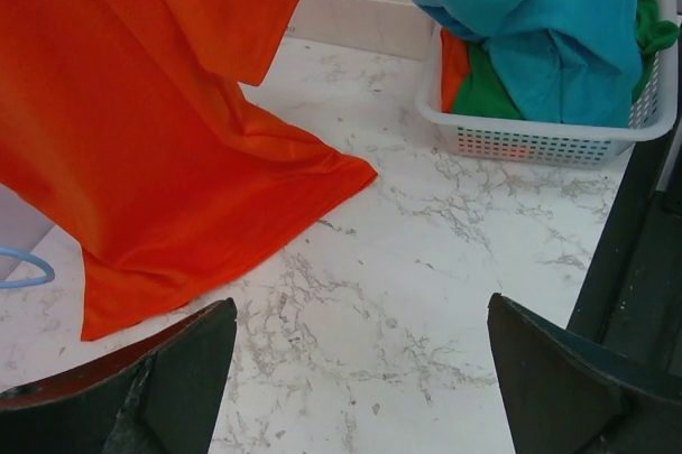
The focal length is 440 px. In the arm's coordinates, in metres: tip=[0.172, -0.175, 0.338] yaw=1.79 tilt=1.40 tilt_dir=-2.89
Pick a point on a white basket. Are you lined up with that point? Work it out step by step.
White basket: pixel (538, 146)
Going straight down, the gripper lands at: (432, 435)
Gap right in the picture ≈ 0.148 m
Gap up in the picture ≈ 0.296 m
Picture right, in the arm's axes = (cos(yaw), sin(yaw)) = (cos(1.79), sin(1.79)) = (-0.217, 0.976)
Picture up, in the arm's axes = (-sin(yaw), cos(yaw)) = (-0.976, -0.217)
Move = gap right × picture right + gap up × picture up = 0.148 × (-0.217, 0.976) + 0.296 × (-0.976, -0.217) = (-0.321, 0.080) m
New position = tip + move = (0.172, -0.175) + (-0.321, 0.080) = (-0.149, -0.095) m
Distance to move = √((-0.321)² + 0.080²) = 0.331 m
Lined up (within 0.02 m)? 0.331 ≥ 0.02, so no
